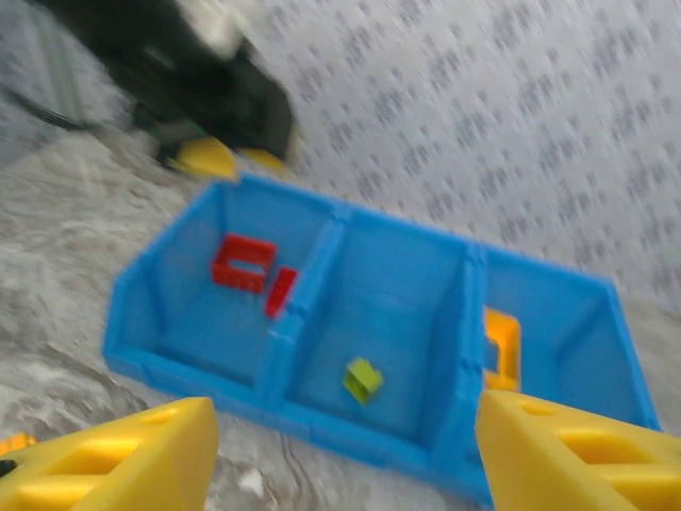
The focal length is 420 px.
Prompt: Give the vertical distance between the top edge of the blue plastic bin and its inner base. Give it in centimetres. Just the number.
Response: 11.0

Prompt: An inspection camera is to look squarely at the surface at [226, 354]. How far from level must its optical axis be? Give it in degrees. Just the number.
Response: 90

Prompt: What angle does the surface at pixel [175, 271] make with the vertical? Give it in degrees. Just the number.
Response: 2

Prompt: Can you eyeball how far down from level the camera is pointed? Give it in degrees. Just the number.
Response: 42

